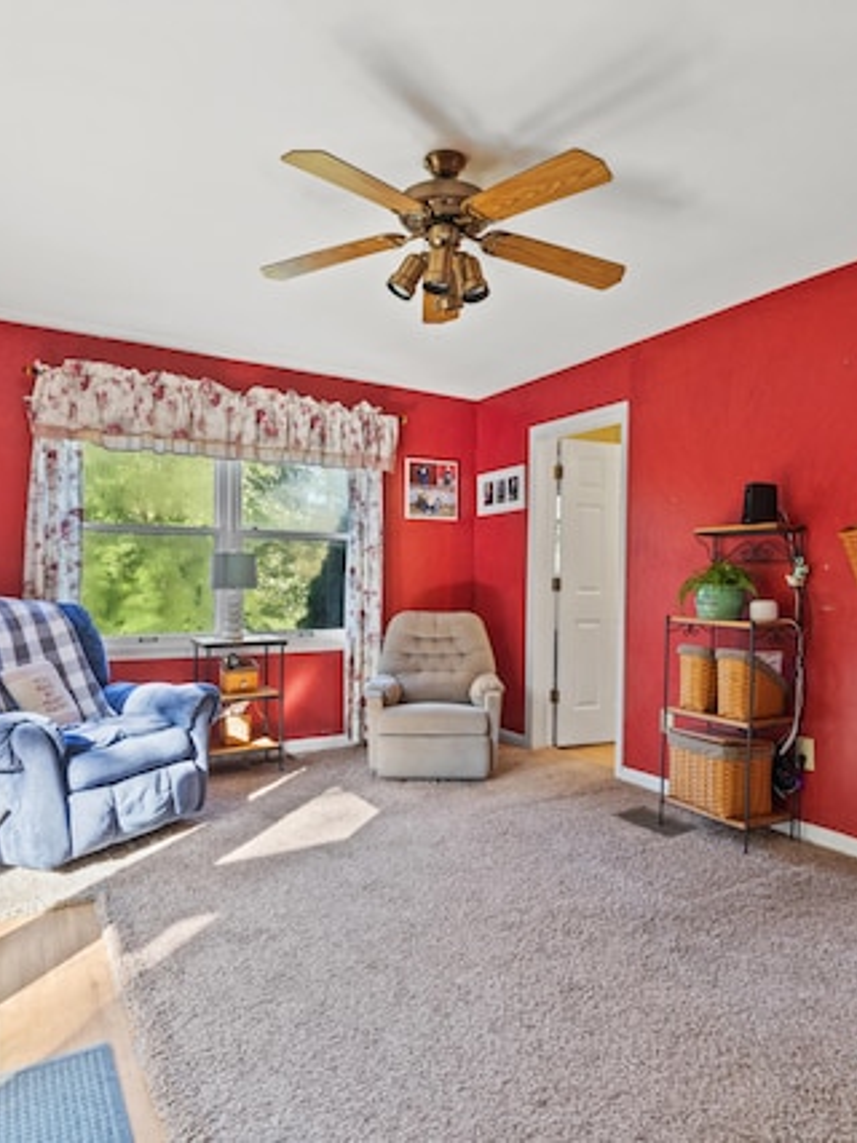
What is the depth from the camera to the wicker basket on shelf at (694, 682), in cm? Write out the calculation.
Opposite edges: (696, 644), (696, 712)
Real size parallel to the image plane ~ 30.8 cm
Apparent size = 712 - 644 = 68 px
Focal length ~ 770 px
Depth = focal length * real size / apparent size = 770 * 30.8 / 68 = 348.8 cm
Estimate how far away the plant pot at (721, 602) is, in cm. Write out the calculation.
Opposite edges: (693, 601), (748, 601)
Real size parallel to the image plane ~ 24.0 cm
Apparent size = 748 - 693 = 55 px
Depth = focal length * real size / apparent size = 770 * 24.0 / 55 = 336.0 cm
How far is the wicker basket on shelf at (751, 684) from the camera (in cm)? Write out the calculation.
Opposite edges: (742, 649), (742, 721)
Real size parallel to the image plane ~ 30.8 cm
Apparent size = 721 - 649 = 72 px
Depth = focal length * real size / apparent size = 770 * 30.8 / 72 = 329.4 cm
